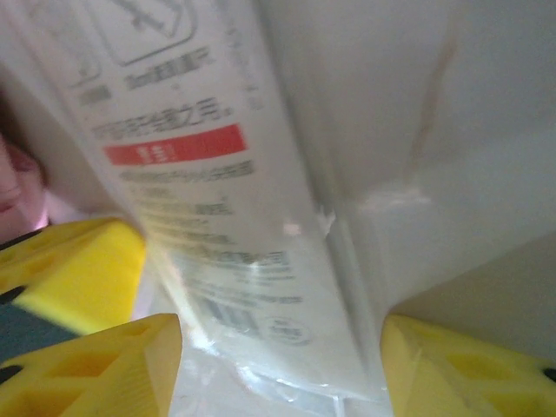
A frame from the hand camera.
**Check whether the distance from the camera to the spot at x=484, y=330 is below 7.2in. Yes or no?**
yes

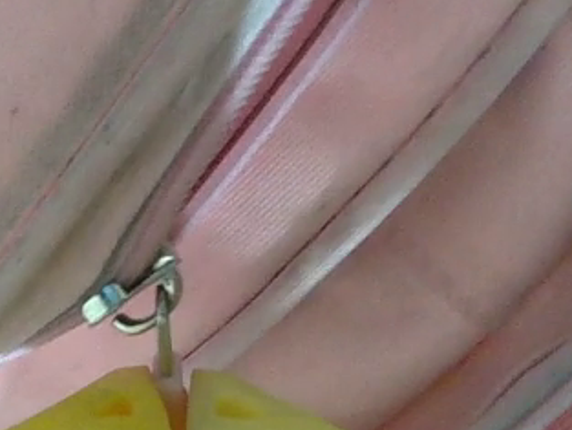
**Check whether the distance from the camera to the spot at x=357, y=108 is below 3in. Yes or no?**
no

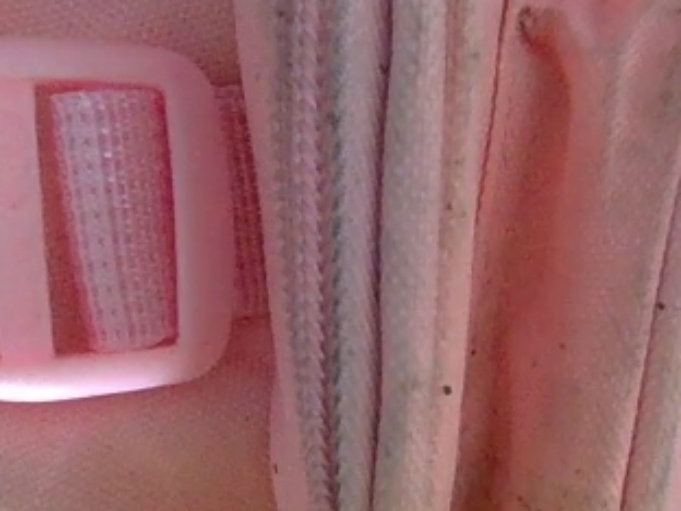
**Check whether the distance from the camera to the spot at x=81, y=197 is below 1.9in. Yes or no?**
no

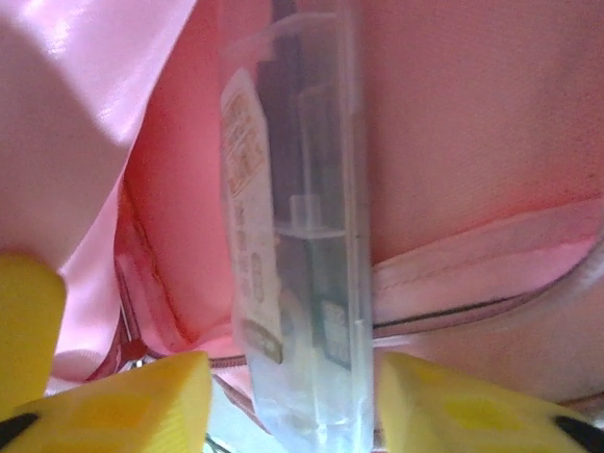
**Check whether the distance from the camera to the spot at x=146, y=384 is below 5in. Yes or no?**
yes

